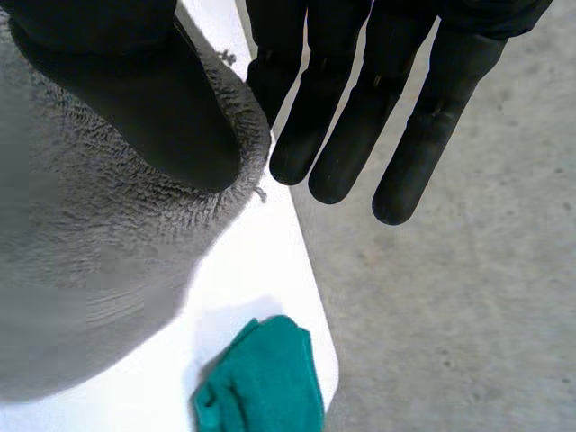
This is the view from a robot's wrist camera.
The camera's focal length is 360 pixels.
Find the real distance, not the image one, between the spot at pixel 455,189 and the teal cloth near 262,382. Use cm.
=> 45.6cm
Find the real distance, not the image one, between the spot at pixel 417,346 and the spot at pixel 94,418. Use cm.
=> 57.8cm
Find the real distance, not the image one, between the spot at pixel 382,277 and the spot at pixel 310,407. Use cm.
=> 29.2cm
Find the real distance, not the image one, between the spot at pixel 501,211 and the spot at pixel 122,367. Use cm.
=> 59.0cm
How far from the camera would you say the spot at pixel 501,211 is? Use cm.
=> 58.5cm
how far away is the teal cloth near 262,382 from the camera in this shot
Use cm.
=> 35.7cm
